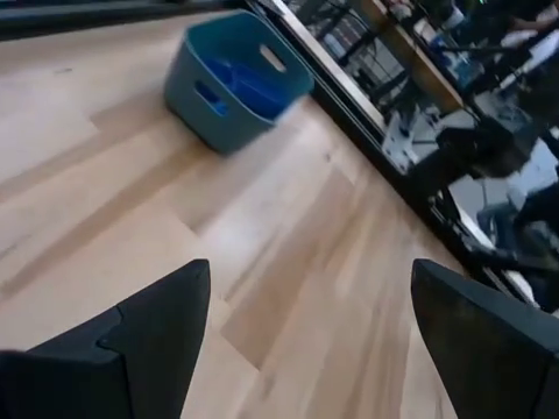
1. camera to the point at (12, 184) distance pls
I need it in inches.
It's about 8.1 in away.
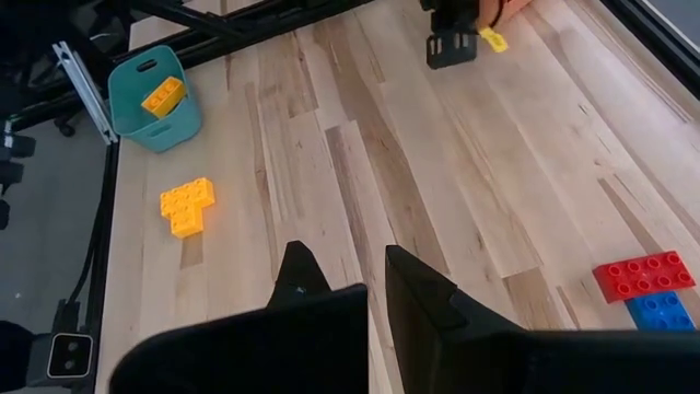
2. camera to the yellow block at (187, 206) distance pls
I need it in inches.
It's about 17.3 in away.
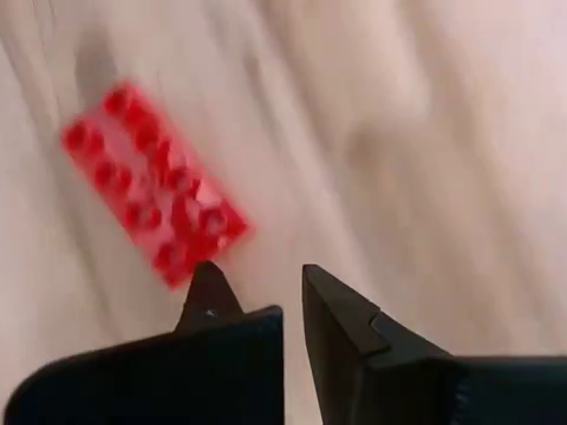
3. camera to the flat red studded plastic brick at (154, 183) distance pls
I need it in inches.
It's about 5.3 in away.
